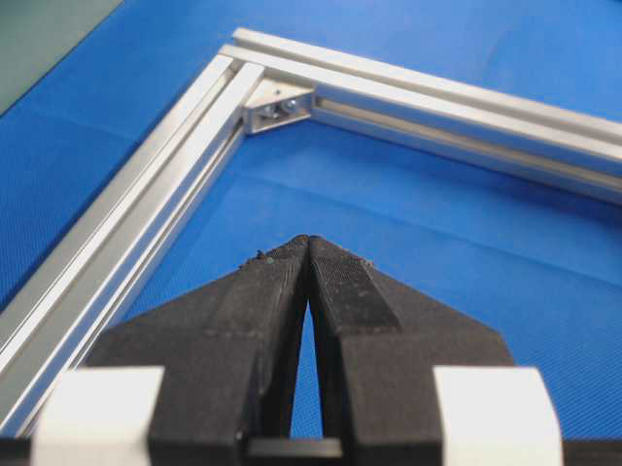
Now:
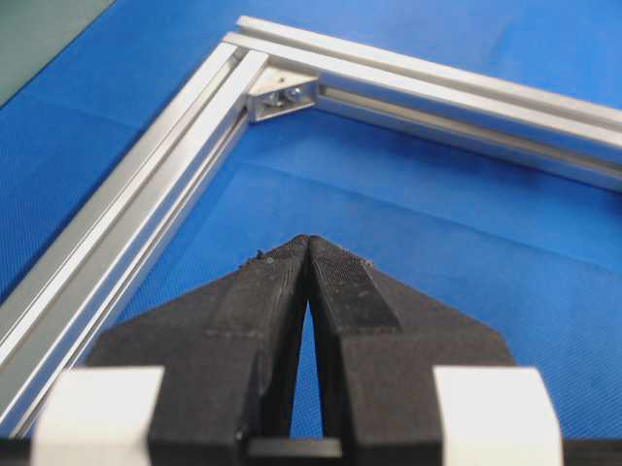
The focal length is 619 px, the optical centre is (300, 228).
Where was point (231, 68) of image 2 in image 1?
[228, 80]
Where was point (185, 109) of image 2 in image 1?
[185, 119]
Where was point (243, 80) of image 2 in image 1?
[239, 92]
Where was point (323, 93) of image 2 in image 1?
[319, 105]
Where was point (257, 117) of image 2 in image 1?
[253, 129]
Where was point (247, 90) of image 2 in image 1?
[243, 102]
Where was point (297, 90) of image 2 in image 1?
[293, 102]
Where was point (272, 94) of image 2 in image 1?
[268, 106]
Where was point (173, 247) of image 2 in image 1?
[172, 256]
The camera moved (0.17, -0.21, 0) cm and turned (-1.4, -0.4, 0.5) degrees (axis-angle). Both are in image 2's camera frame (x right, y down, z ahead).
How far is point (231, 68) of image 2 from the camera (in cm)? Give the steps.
Match in image 1: (228, 80)
Lens distortion: small
With the camera's turn undone = (228, 80) rotated by (1.4, 0.4, -0.5) degrees = (231, 65)
Disparity in y = 65 - 68 = -3 px, too small to triangulate
Estimated depth ~ 33.1 cm
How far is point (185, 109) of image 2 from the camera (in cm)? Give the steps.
Match in image 1: (185, 119)
Lens distortion: small
With the camera's turn undone = (185, 119) rotated by (1.4, 0.4, -0.5) degrees = (188, 104)
Disparity in y = 104 - 109 = -5 px, too small to triangulate
Estimated depth ~ 30.2 cm
